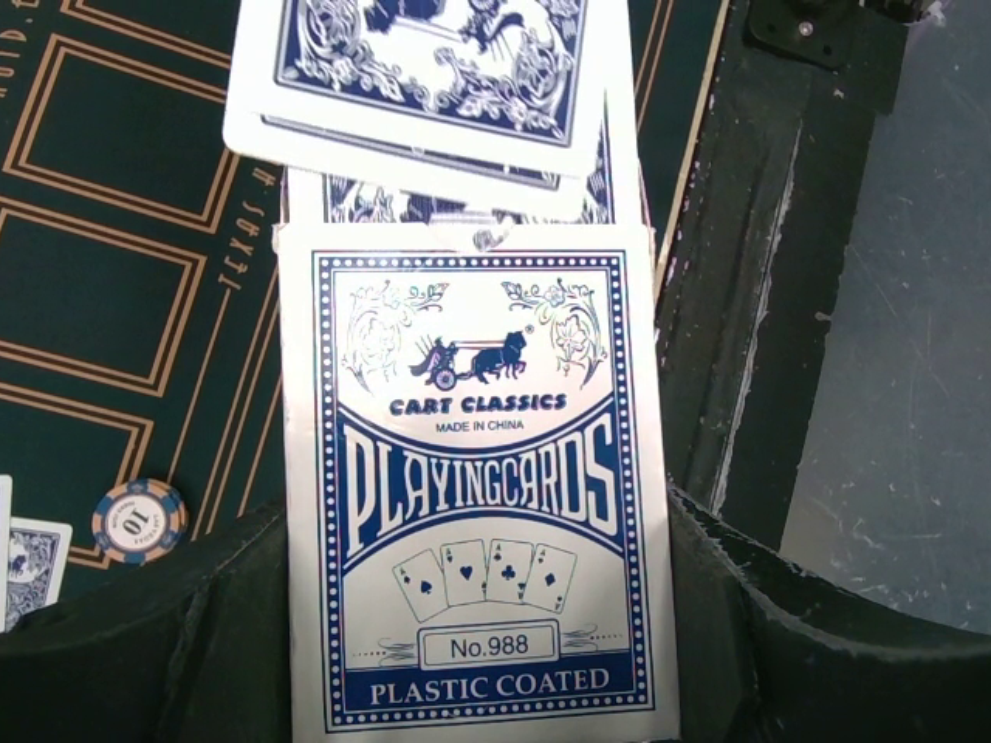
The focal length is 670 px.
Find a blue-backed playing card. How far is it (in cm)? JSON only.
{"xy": [39, 537], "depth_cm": 33.3}
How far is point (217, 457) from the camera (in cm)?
35.1
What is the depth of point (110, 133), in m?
0.35
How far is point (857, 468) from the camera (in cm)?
41.8
